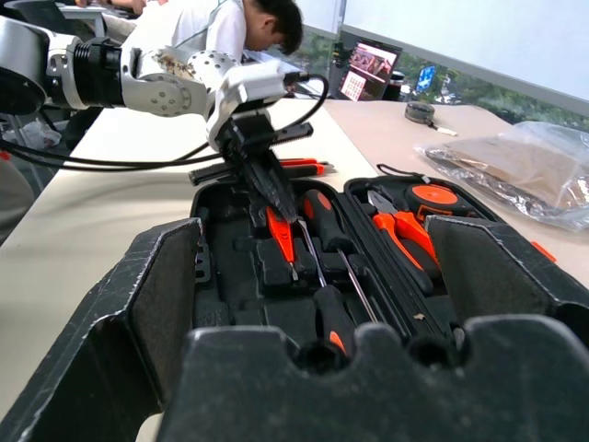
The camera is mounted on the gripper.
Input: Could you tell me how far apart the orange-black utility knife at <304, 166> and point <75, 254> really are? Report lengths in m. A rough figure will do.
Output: around 0.27 metres
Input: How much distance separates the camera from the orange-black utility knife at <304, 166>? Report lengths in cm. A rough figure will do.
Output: around 45 centimetres
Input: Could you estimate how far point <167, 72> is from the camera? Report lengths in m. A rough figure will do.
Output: around 0.32 metres
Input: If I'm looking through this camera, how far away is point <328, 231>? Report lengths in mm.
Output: around 311 millimetres
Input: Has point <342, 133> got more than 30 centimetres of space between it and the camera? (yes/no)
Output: yes
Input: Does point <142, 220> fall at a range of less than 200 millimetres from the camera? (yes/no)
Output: no
